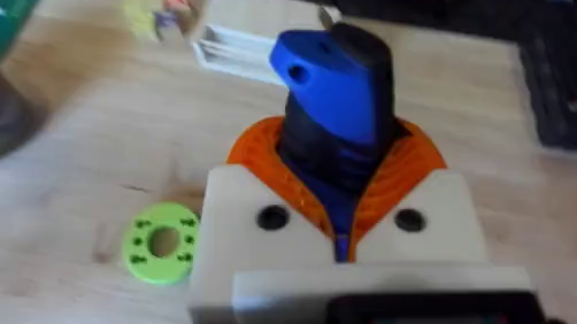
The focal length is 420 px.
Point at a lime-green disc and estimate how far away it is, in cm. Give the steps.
Location: (159, 270)
Opposite edges: (152, 283), (166, 203)
Apparent size = √((166 - 152)² + (283 - 203)²) = 81 px
True size ≈ 9.1 cm
Distance = focal length · true size / apparent size = 420 · 9.1 / 81 = 47.2 cm
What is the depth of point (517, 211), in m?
0.565
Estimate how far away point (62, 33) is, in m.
0.640
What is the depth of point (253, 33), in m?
0.605
